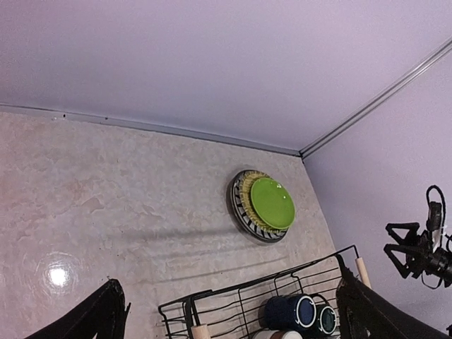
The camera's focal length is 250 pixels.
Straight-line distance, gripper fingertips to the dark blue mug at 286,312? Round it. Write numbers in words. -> Forty-four centimetres
